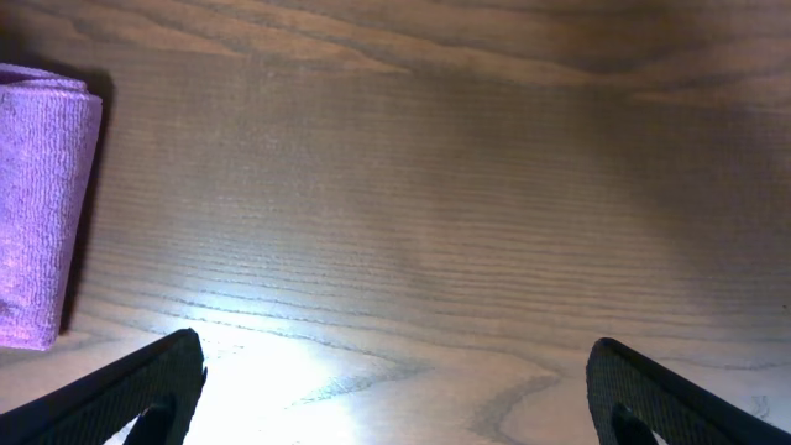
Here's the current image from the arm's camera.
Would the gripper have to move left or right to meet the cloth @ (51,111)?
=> The answer is left.
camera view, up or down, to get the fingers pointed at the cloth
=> Go up.
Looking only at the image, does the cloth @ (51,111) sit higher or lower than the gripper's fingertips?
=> The cloth @ (51,111) is higher in the image.
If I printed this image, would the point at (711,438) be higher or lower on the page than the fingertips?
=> In the image, the point at (711,438) appears lower than the fingertips.
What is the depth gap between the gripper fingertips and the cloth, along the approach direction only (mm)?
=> I'd say 149 millimeters.
